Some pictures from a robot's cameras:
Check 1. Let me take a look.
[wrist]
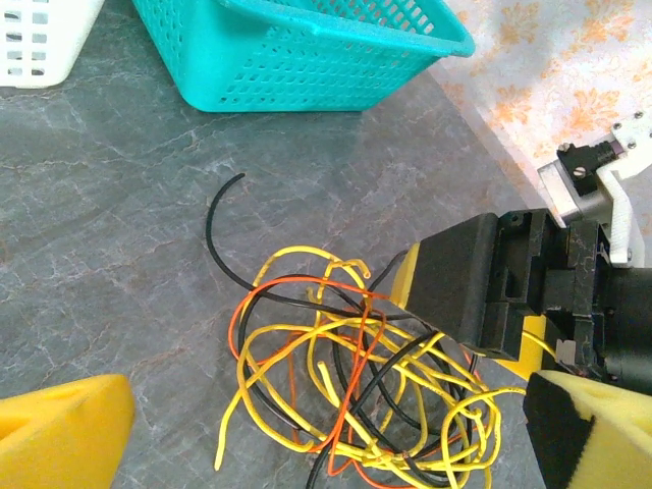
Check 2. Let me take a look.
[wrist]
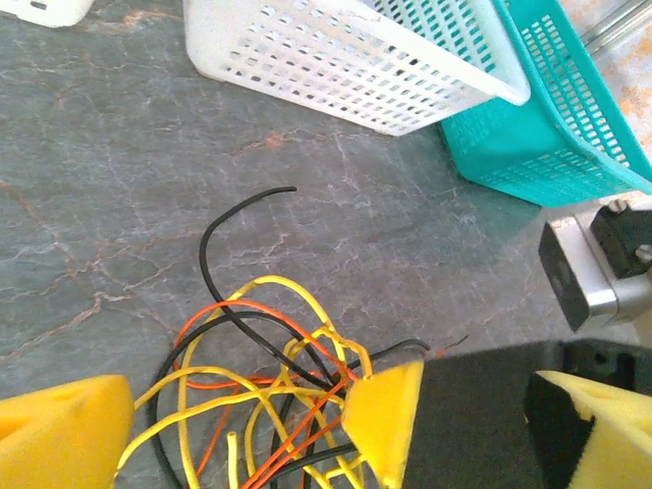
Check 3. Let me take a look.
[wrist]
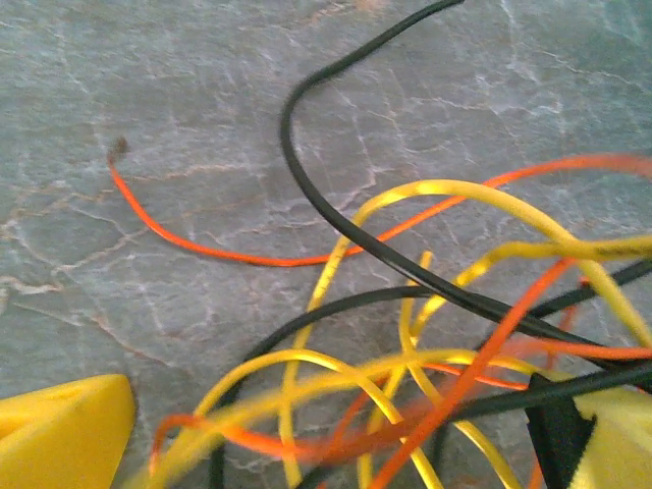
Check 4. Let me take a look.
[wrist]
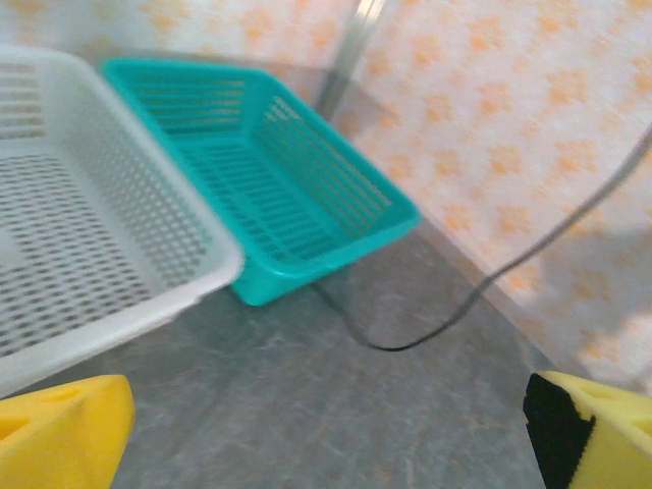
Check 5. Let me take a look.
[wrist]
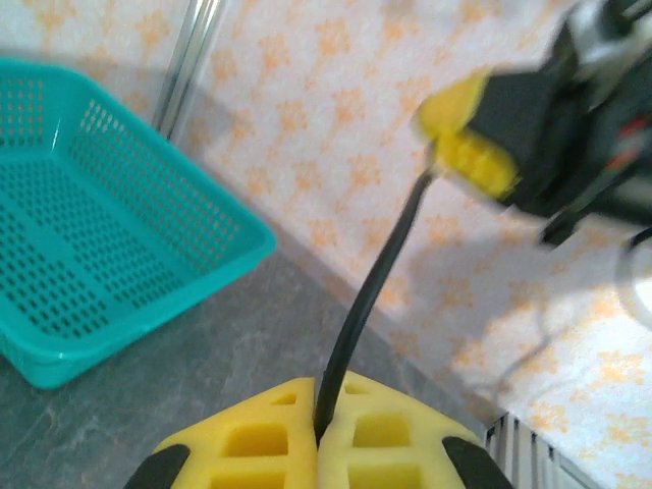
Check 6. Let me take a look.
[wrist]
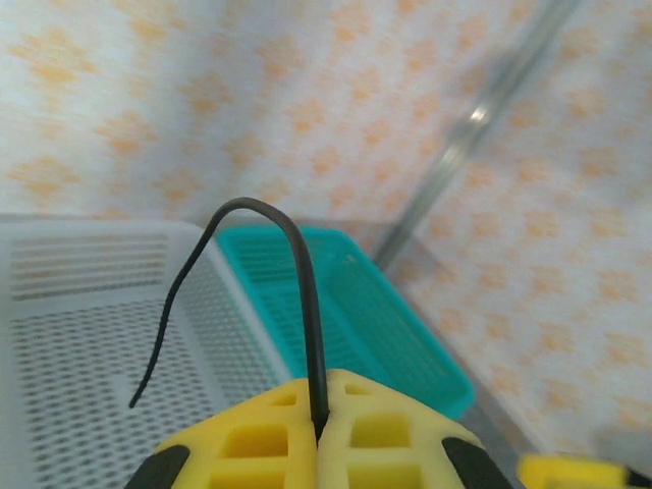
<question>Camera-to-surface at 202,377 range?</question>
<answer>49 cm</answer>
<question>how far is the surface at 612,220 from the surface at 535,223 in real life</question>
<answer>11 cm</answer>
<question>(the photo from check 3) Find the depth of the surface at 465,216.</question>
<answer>13 cm</answer>
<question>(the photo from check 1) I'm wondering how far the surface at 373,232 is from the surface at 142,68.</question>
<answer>21 cm</answer>
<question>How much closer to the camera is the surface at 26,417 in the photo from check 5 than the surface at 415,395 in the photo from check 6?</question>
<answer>30 cm</answer>
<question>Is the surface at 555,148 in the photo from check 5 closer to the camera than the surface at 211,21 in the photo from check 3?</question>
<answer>nope</answer>
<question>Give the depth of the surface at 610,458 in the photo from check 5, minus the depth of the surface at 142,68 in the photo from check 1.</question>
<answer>26 cm</answer>
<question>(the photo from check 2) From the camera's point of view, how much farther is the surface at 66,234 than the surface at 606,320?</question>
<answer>3 cm</answer>
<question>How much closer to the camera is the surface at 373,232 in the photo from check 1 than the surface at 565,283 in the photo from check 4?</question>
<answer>28 cm</answer>
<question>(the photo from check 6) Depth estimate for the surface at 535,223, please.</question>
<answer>67 cm</answer>
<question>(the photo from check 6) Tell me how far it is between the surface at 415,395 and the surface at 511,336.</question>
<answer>24 cm</answer>
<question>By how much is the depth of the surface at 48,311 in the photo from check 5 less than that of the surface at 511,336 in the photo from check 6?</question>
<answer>36 cm</answer>
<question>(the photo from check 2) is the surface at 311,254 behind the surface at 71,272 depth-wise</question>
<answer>yep</answer>
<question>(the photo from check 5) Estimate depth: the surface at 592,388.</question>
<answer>53 cm</answer>
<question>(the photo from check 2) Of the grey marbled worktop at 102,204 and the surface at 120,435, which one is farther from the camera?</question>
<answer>the grey marbled worktop at 102,204</answer>
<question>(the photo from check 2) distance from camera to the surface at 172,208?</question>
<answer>21 cm</answer>
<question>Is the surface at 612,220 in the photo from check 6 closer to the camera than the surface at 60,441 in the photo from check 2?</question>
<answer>nope</answer>
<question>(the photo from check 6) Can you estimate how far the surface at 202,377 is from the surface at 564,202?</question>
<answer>60 cm</answer>
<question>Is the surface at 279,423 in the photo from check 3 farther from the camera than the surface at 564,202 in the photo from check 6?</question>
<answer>nope</answer>
